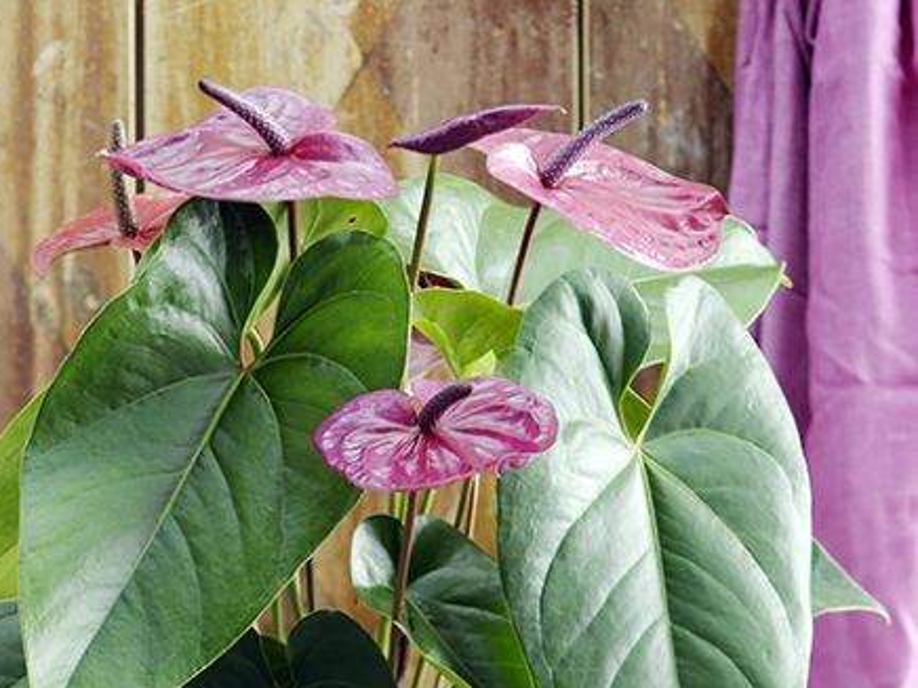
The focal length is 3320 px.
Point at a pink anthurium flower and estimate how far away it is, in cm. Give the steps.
Pixel: (262, 152)
Endpoints: (108, 148), (384, 160)
Span in the image = √((384 - 108)² + (160 - 148)²) = 276 px
Physical span ≈ 10.6 cm
Depth = focal length · physical span / span in the image = 3320 · 10.6 / 276 = 127.5 cm
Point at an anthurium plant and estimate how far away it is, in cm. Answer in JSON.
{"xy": [434, 625], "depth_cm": 130.3}
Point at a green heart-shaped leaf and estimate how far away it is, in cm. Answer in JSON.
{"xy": [666, 571], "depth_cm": 122.7}
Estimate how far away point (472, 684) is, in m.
1.291
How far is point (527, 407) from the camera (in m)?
1.204
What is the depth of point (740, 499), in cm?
124.2
